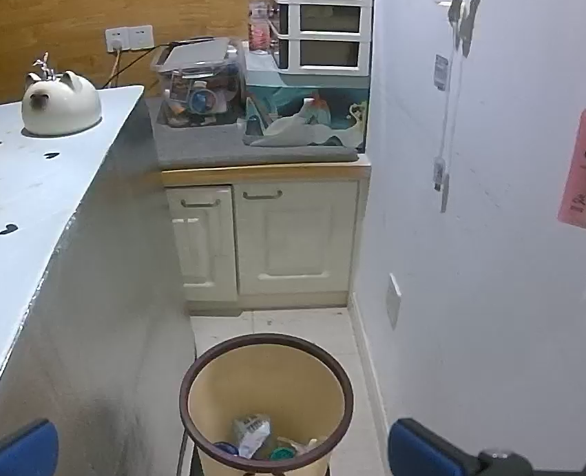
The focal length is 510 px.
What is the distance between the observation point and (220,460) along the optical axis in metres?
0.602

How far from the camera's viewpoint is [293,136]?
52.85 inches

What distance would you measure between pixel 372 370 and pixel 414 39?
32.60 inches

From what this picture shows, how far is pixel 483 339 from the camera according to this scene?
684 mm

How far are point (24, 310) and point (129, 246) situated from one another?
1.395 feet

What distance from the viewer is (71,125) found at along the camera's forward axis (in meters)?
0.904

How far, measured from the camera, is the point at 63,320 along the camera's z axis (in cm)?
56.0

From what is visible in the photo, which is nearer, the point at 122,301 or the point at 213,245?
the point at 122,301

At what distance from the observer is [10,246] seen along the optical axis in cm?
57.6

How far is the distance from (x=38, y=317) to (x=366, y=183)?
102.6 centimetres

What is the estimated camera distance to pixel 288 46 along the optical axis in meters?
1.208

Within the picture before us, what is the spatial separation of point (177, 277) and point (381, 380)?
0.578m

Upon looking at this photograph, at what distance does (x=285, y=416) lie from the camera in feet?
2.781

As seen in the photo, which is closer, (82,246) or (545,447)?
(545,447)

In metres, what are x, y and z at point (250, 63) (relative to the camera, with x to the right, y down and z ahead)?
(-0.102, -0.468, 1.317)

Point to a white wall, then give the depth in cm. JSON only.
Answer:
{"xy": [525, 232], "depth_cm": 57.2}

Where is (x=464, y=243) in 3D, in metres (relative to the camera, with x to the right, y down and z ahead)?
(0.264, 0.004, 0.758)
